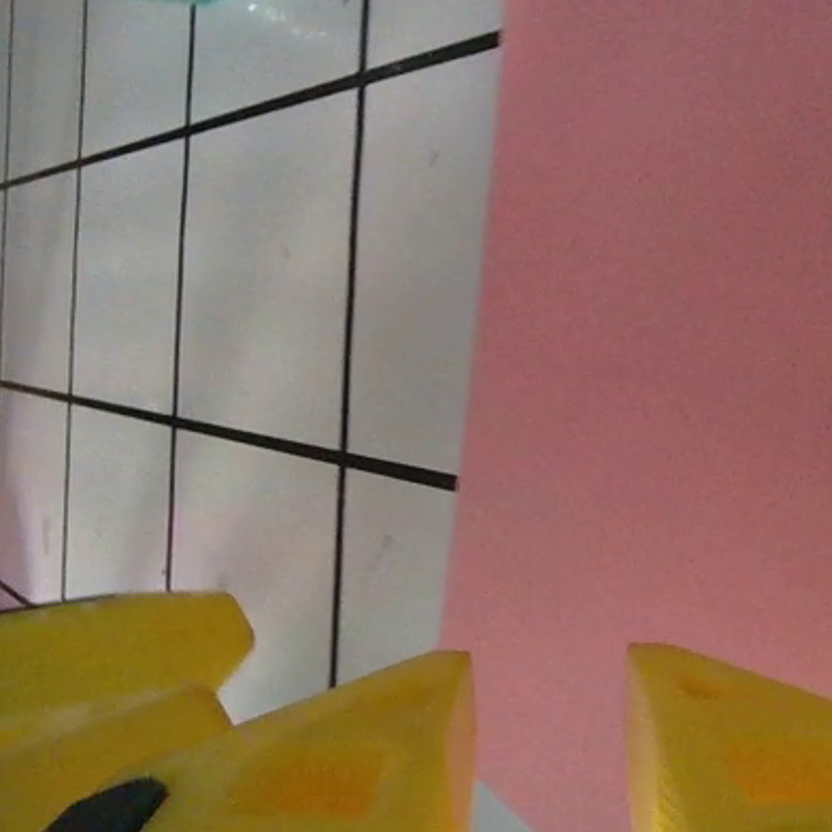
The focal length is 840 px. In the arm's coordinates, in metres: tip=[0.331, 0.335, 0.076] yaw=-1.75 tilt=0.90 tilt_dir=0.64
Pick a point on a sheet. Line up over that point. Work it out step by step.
Sheet: at (720, 288)
Going straight down, the gripper lands at: (798, 614)
Gap right in the picture ≈ -0.010 m
Gap up in the picture ≈ 0.056 m
Picture right, in the arm's axes = (cos(yaw), sin(yaw)) = (cos(-1.75), sin(-1.75)) = (-0.178, -0.984)
Picture up, in the arm's axes = (-sin(yaw), cos(yaw)) = (0.984, -0.178)
Move = gap right × picture right + gap up × picture up = -0.010 × (-0.178, -0.984) + 0.056 × (0.984, -0.178) = (0.057, 0.000) m
Goal = tip + move = (0.331, 0.335) + (0.057, 0.000) = (0.388, 0.335) m
Length of the move = √(0.057² + 0.000²) = 0.057 m
Lined up already (within 0.02 m)? 0.057 ≥ 0.02, so no
